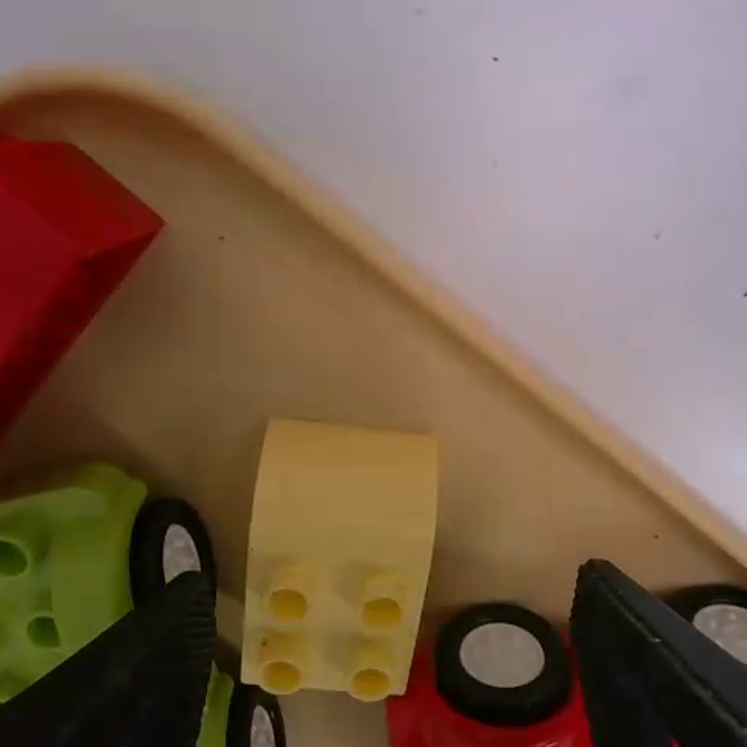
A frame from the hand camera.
the yellow block located at (344, 523), width
Reply in plain English. -> roughly 3.2 cm
